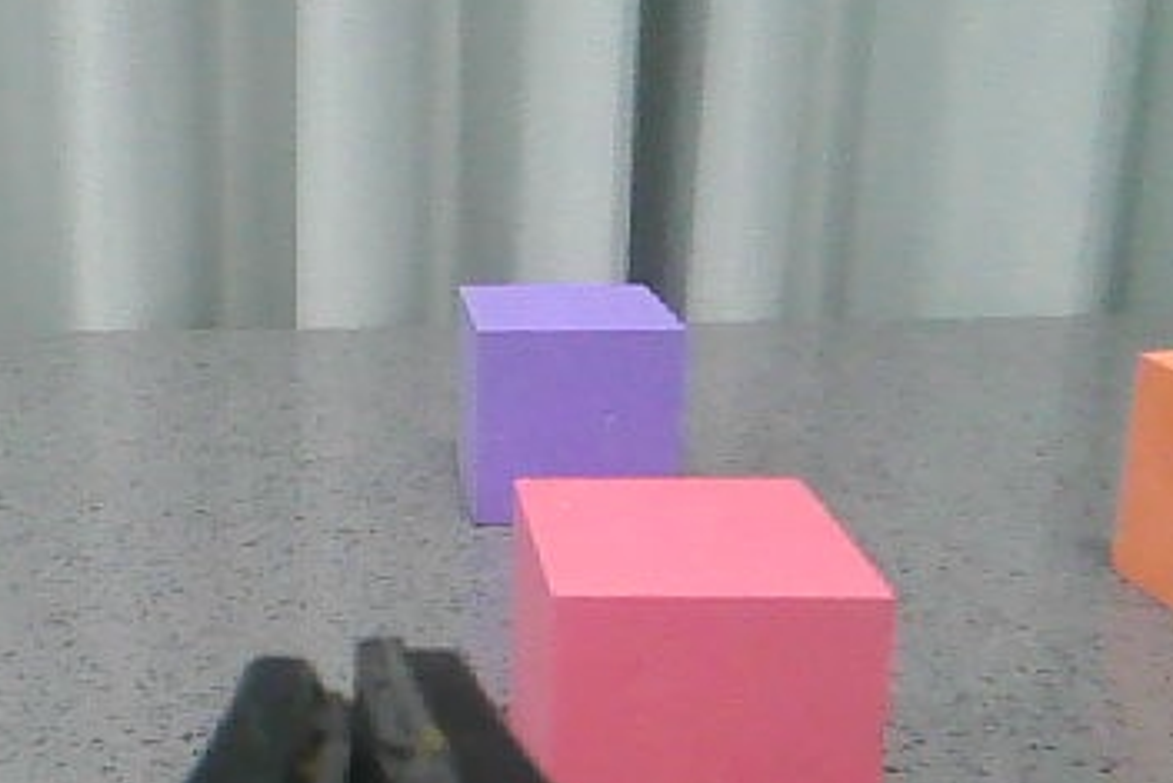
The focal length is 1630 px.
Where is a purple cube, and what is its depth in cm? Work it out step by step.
Position in the image: (568, 364)
Endpoints: (461, 403), (681, 403)
Size in the image = 681 − 461 = 220 px
Physical size ≈ 6.5 cm
Depth = focal length × physical size / size in the image = 1630 × 6.5 / 220 = 48.2 cm
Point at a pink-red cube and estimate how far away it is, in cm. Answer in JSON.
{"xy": [701, 621], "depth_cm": 28.7}
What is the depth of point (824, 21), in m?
0.715
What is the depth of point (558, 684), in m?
0.292
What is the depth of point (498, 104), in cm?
71.6
